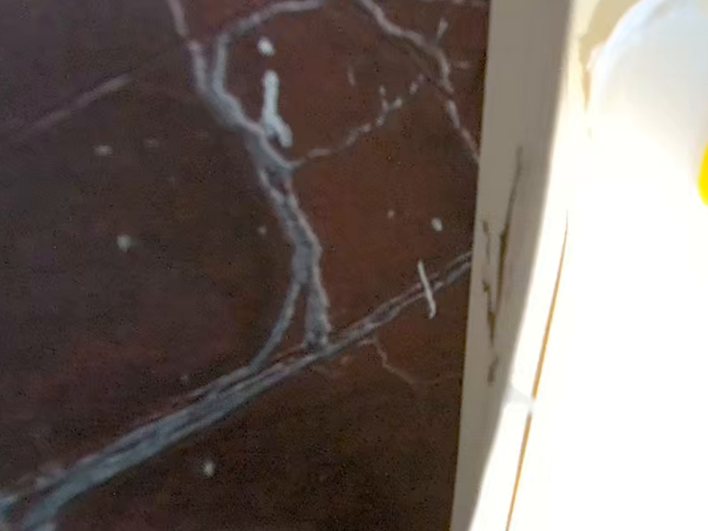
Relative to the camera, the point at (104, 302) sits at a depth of 0.079 m.
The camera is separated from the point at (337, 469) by 0.095 m.
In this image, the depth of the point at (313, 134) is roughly 0.082 m.
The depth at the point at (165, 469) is 0.087 m.
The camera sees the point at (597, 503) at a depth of 0.116 m.
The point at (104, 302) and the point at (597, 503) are 0.102 m apart.
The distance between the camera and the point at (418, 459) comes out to 0.100 m.
